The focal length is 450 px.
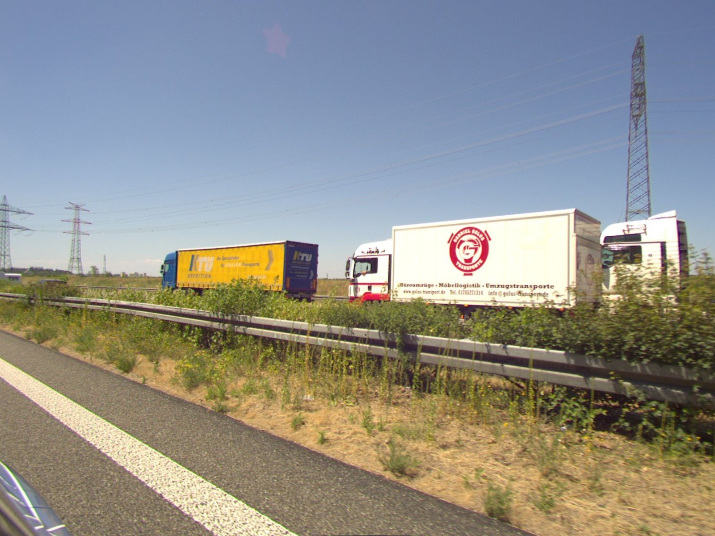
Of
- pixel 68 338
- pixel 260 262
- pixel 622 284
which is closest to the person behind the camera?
pixel 622 284

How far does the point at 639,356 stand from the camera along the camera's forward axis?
3.50 m

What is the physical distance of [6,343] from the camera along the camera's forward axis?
33.1ft

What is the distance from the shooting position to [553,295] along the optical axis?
401 centimetres

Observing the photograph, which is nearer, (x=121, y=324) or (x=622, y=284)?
(x=622, y=284)

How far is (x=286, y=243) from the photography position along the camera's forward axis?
26.5 m

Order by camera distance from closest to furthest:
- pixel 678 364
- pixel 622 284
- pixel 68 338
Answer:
pixel 678 364 → pixel 622 284 → pixel 68 338

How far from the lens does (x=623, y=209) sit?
1076cm

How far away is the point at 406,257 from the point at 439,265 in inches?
60.1

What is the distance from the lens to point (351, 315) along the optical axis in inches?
226

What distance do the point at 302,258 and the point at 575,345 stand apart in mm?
21954

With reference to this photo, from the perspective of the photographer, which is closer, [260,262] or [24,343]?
[24,343]

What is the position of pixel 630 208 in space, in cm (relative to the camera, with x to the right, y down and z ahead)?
(667, -141, 1064)

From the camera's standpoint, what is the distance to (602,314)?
163 inches

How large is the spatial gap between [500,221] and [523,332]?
30.0 ft

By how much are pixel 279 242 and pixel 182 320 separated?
58.2ft

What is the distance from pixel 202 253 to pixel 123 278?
48689 millimetres

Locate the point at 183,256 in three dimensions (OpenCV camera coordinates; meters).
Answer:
(-13.49, -0.85, 35.23)

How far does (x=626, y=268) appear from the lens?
393 cm

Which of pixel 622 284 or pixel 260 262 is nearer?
pixel 622 284

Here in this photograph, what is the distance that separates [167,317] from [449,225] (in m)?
8.65

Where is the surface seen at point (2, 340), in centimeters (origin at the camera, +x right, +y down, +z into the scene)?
(-812, 162, 1053)

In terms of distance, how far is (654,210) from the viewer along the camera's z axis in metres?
10.3
